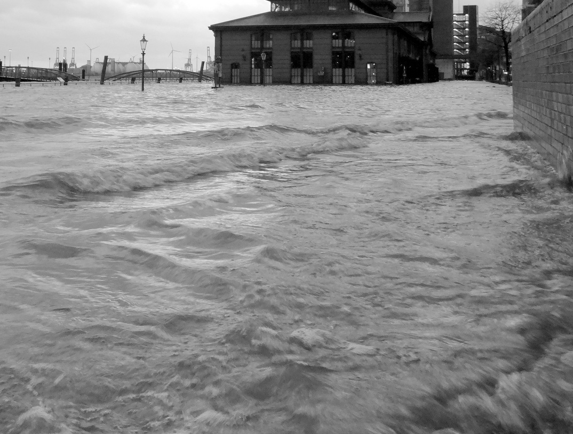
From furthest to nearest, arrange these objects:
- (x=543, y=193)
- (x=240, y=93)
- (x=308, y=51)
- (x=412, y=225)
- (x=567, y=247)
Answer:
(x=308, y=51)
(x=240, y=93)
(x=543, y=193)
(x=412, y=225)
(x=567, y=247)

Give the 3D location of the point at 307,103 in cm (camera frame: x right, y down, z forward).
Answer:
(86, -477, 2757)

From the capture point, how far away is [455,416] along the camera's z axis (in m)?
2.48

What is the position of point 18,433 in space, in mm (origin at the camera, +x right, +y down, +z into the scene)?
(-962, 777, 2426)

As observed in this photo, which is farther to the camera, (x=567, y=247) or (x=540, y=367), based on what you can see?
(x=567, y=247)

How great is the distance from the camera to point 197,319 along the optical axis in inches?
139

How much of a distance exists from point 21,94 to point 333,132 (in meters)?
22.9

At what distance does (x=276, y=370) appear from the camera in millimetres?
2865

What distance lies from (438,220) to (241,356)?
3230 mm

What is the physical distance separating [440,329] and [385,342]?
328 millimetres

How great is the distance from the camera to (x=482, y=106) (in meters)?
25.4

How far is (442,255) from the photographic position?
463cm

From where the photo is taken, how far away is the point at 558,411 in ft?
8.13

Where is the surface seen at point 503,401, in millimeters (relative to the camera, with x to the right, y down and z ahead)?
(847, 719, 2572)

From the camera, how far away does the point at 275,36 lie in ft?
190

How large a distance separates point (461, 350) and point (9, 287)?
8.91 ft

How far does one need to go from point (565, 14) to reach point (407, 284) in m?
4.58

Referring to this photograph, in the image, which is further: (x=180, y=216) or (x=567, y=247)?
(x=180, y=216)

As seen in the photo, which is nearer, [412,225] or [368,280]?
[368,280]

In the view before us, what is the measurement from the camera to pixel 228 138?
13705 millimetres

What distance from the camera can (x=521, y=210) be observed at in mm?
6260

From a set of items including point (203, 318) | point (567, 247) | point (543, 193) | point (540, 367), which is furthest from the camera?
point (543, 193)

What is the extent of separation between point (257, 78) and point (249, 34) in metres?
3.85
